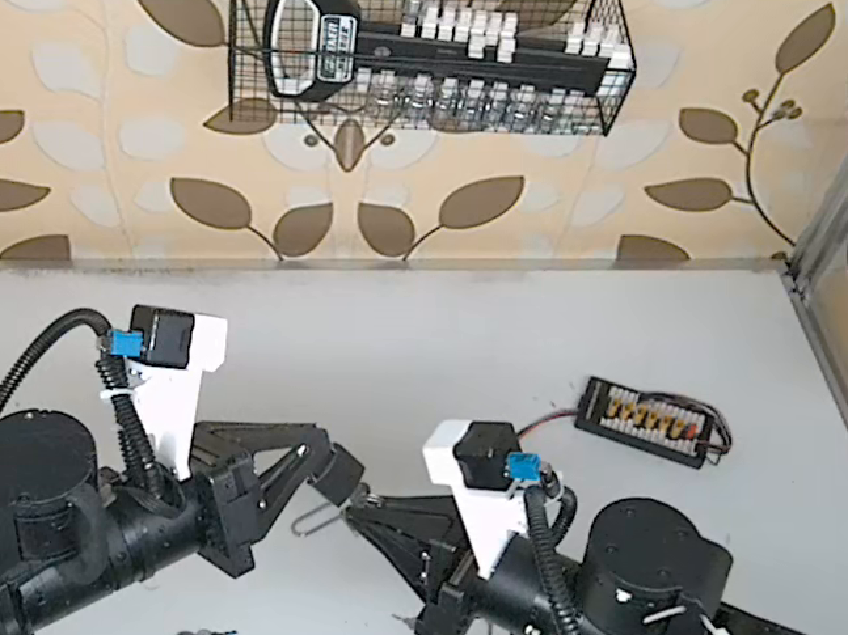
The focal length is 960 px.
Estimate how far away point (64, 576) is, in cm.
48.8
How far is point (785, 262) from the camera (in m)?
1.25
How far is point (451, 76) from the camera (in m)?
0.88
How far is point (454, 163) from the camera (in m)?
1.15
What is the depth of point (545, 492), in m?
0.54
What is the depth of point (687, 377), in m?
1.11
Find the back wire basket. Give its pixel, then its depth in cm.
(400, 16), 83.2 cm
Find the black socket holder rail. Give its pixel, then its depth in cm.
(317, 46), 86.0 cm
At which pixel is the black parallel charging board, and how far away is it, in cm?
(666, 426), 105.5 cm
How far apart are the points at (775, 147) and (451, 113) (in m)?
0.46
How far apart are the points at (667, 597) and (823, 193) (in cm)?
89.7
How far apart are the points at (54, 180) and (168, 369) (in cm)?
72.6
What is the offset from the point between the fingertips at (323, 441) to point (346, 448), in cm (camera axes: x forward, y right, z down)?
1.0, 1.5, 0.5
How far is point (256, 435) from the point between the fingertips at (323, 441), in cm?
5.3
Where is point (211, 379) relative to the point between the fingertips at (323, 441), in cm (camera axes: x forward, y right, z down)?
-6.2, -6.4, -4.0
